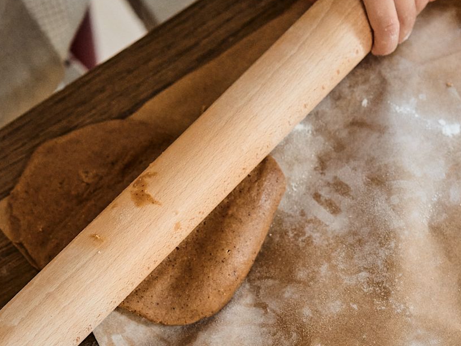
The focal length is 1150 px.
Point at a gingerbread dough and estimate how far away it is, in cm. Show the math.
Position in the image: (103, 176)
Edges: (22, 171), (254, 259)
Span in pixels = √((254 − 22)² + (259 − 171)²) = 248 px
Actual span ≈ 13.8 cm
Depth = focal length × actual span ÷ span in pixels = 1150 × 13.8 ÷ 248 = 64.0 cm
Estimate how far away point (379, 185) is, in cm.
66.1
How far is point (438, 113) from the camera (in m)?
0.683
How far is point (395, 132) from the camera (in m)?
0.678
